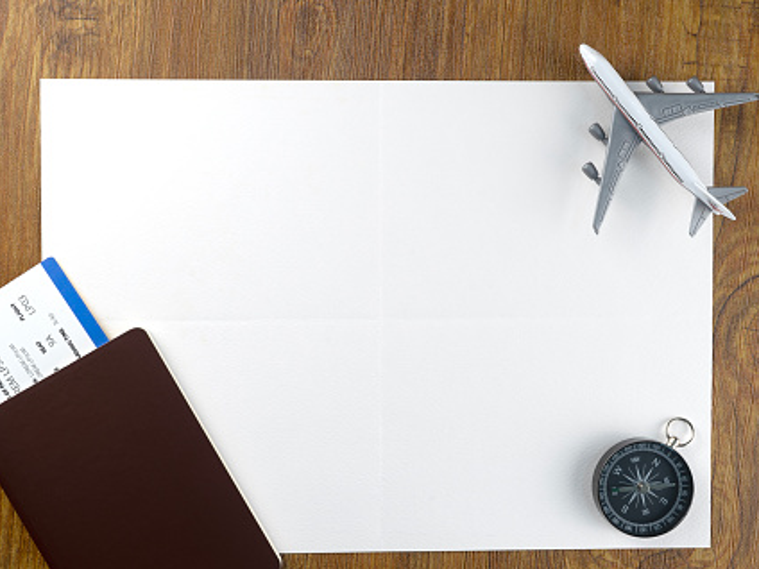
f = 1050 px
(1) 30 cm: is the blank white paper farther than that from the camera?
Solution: yes
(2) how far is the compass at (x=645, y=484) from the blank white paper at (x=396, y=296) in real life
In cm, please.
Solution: 13.6 cm
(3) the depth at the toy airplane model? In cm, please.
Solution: 44.3 cm
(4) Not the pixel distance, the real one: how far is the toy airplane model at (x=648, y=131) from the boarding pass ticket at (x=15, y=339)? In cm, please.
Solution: 28.7 cm
